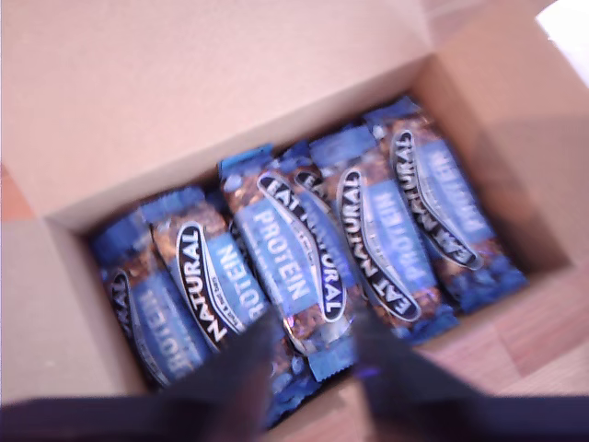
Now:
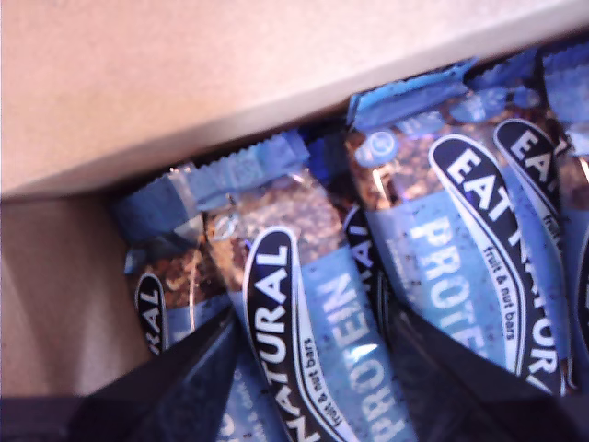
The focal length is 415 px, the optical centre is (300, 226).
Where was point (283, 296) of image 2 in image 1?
[198, 255]
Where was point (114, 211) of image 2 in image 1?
[94, 244]
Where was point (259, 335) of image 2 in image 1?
[187, 279]
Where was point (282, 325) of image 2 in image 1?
[199, 270]
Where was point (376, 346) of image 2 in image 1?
[252, 282]
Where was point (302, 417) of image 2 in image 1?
[215, 320]
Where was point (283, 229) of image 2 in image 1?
[195, 224]
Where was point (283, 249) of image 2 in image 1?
[195, 232]
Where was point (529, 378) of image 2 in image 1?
[326, 285]
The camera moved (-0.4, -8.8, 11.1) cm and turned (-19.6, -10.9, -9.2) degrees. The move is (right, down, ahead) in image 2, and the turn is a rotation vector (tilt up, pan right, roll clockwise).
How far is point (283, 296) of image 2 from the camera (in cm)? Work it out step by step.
In image 1: (198, 255)
Lens distortion: small
Without the rotation = (198, 255) rotated by (19.6, 10.9, 9.2) degrees = (285, 101)
Disparity in y = 101 − 296 = -195 px
Pixels from centre = 101 − 226 = -125 px
Depth = (focal length × move down − pixels from centre × move ahead) / disparity = (415 × (-8.8) − (-125) × 11.1) / (-195) = (-3652 − (-1387.5)) / (-195) = -2264.5 / (-195) = 11.6 cm
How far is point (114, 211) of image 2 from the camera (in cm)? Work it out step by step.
In image 1: (94, 244)
Lens distortion: small
Without the rotation = (94, 244) rotated by (19.6, 10.9, 9.2) degrees = (188, 75)
Disparity in y = 75 − 211 = -136 px
Pixels from centre = 75 − 226 = -151 px
Depth = (focal length × move down − pixels from centre × move ahead) / disparity = (415 × (-8.8) − (-151) × 11.1) / (-136) = (-3652 − (-1676.1)) / (-136) = -1975.9 / (-136) = 14.5 cm
